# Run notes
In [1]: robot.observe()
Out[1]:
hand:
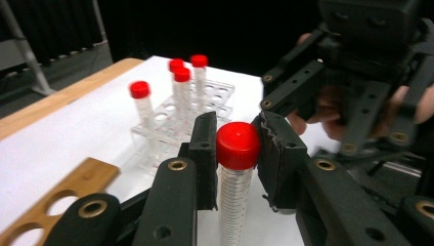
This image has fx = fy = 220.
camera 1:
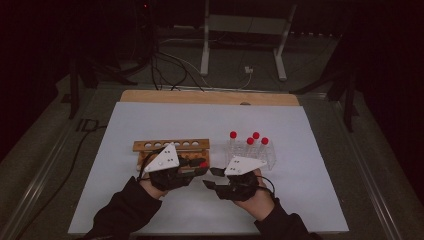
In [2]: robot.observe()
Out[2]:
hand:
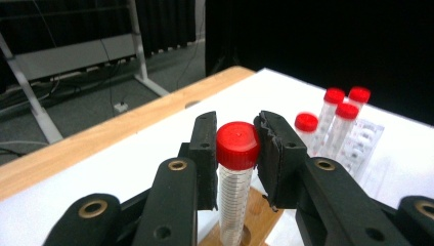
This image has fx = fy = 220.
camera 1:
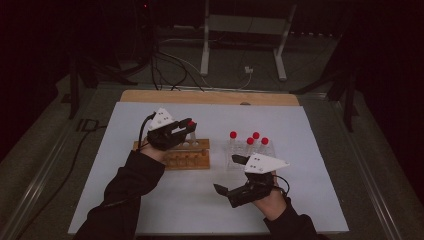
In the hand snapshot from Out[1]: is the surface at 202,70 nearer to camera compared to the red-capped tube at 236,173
No.
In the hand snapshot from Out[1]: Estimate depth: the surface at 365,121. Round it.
Looking through the camera, the surface at 365,121 is about 12 centimetres away.
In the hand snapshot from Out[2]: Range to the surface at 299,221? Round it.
From where the picture was taken, the surface at 299,221 is about 8 centimetres away.
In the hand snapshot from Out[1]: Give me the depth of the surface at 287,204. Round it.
The camera is separated from the surface at 287,204 by 8 centimetres.
